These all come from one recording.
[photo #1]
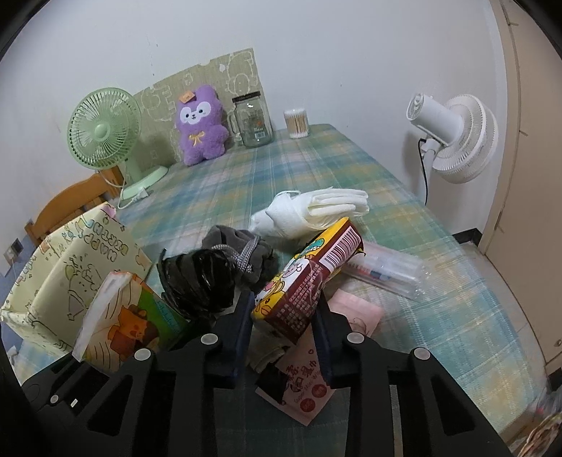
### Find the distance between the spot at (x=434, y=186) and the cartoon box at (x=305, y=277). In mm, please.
959 millimetres

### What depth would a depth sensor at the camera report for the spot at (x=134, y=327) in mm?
86 millimetres

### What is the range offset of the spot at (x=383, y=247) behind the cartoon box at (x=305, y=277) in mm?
66 millimetres

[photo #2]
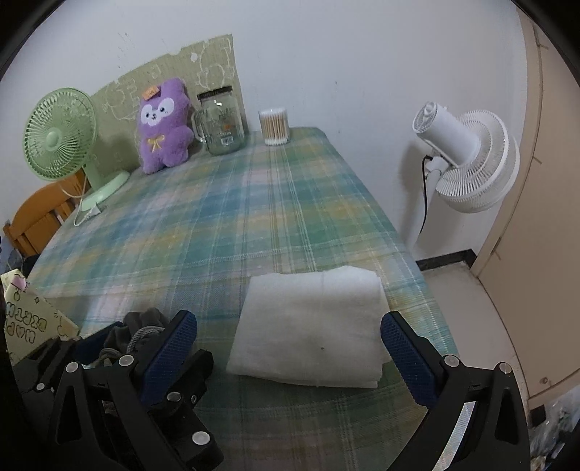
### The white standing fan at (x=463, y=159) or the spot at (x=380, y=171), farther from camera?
the spot at (x=380, y=171)

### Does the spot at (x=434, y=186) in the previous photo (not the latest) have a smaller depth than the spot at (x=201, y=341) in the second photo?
no

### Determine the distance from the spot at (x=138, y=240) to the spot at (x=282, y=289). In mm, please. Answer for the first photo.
313 millimetres

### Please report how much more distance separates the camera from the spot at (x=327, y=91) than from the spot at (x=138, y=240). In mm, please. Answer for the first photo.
255 millimetres

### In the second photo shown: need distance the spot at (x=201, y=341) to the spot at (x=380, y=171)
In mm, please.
646 millimetres

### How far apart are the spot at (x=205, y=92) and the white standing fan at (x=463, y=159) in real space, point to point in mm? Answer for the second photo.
573 millimetres

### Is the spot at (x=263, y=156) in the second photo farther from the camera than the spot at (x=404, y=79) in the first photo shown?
no

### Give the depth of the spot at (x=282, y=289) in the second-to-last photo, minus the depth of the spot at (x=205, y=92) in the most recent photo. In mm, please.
-230 millimetres

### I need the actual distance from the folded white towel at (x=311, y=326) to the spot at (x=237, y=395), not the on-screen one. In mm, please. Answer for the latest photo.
65 millimetres

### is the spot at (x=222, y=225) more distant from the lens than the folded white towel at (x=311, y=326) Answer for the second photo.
yes

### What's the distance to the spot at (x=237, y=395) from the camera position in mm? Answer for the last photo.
113 millimetres

